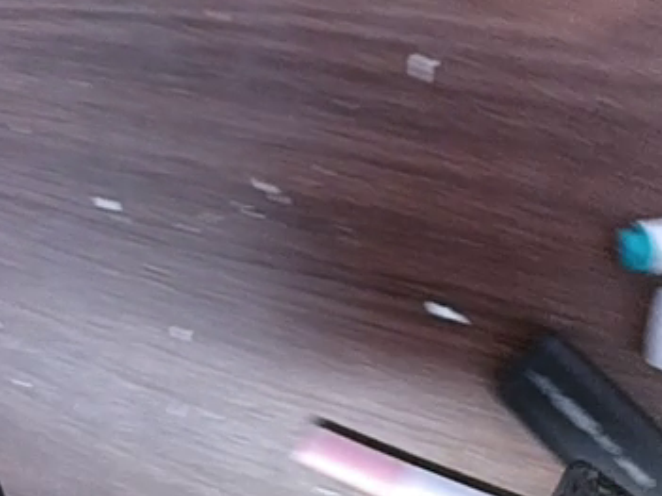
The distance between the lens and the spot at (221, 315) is 18.3cm.
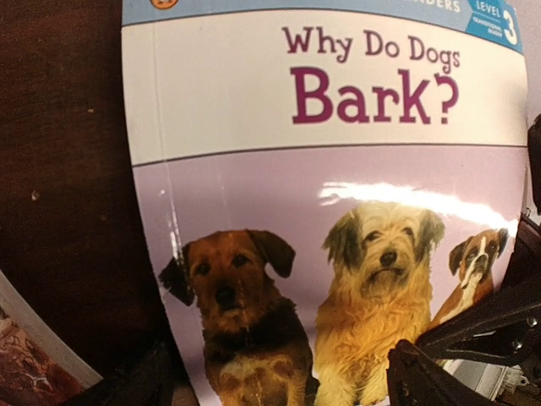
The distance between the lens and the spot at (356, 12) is 6.6cm.
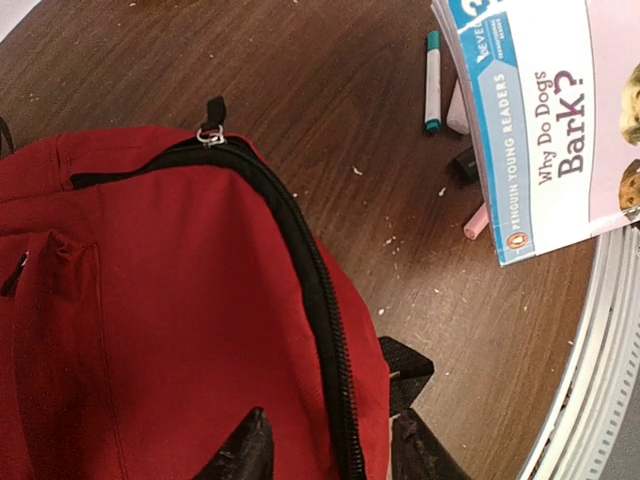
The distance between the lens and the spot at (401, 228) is 23.7cm.
